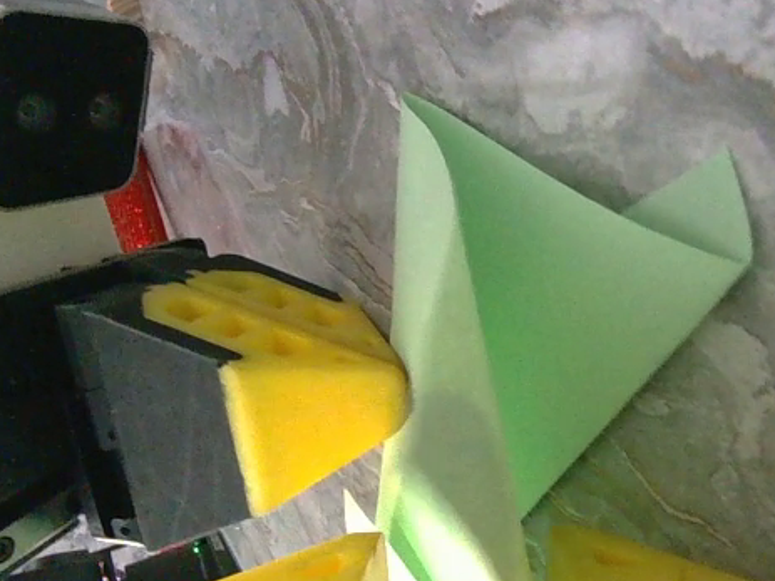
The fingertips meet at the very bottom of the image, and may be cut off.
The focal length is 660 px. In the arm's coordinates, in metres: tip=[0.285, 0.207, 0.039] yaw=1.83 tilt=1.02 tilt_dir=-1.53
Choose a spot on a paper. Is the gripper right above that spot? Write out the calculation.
Paper: pixel (543, 302)
Going straight down, the gripper lands at: (600, 505)
Offset right in the picture ≈ -0.008 m
Offset up in the picture ≈ 0.033 m
Picture right, in the arm's axes = (cos(yaw), sin(yaw)) = (cos(1.83), sin(1.83)) = (-0.256, 0.967)
Picture up, in the arm's axes = (-sin(yaw), cos(yaw)) = (-0.967, -0.256)
Move = offset right * picture right + offset up * picture up = -0.008 * (-0.256, 0.967) + 0.033 * (-0.967, -0.256) = (-0.030, -0.016) m
Target = tip + move = (0.285, 0.207) + (-0.030, -0.016) = (0.255, 0.191) m
Distance to move = sqrt((-0.030)^2 + (-0.016)^2) = 0.034 m
Lined up (within 0.02 m)? 0.034 >= 0.02, so no
